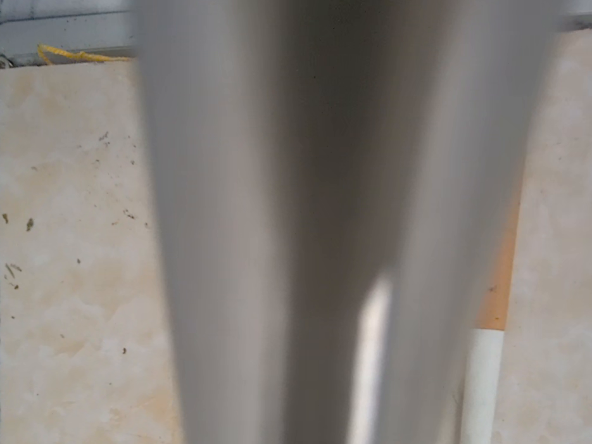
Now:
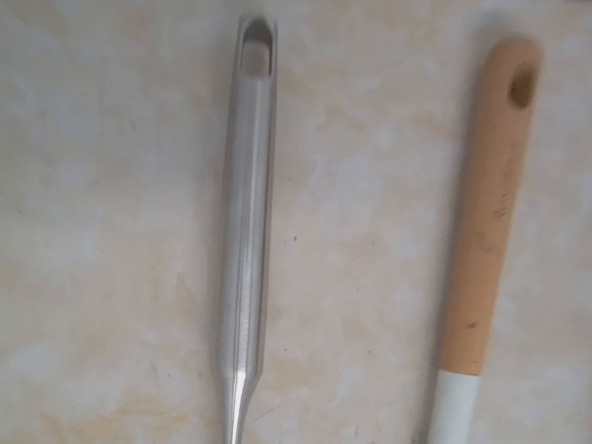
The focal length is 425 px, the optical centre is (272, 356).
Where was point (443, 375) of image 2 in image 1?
[472, 332]
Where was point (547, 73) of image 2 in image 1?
[545, 91]
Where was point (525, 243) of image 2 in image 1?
[539, 224]
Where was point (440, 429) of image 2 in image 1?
[474, 377]
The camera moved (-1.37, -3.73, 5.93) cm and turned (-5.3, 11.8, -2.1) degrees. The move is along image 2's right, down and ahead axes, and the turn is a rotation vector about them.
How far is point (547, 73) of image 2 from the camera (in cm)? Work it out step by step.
Same point in image 1: (545, 91)
Lens distortion: small, but non-square pixels can throw off triangulation
Depth: about 17.8 cm
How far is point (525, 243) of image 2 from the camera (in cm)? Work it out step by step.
Same point in image 1: (539, 224)
Lens distortion: small, but non-square pixels can throw off triangulation
Depth: about 18.6 cm
